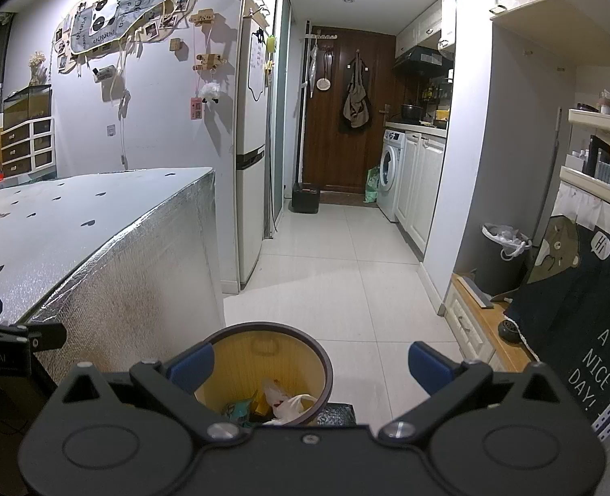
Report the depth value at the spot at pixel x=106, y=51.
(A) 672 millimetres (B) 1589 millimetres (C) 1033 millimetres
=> C
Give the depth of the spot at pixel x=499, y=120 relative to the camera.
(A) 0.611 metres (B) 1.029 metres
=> B
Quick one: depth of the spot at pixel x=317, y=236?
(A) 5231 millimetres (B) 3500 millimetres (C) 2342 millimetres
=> C
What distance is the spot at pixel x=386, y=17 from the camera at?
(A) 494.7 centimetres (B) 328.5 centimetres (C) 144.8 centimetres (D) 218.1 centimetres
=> D
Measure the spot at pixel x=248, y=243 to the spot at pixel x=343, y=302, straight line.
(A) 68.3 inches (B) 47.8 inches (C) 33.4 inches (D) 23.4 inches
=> D
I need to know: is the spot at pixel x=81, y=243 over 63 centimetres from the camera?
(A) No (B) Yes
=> A
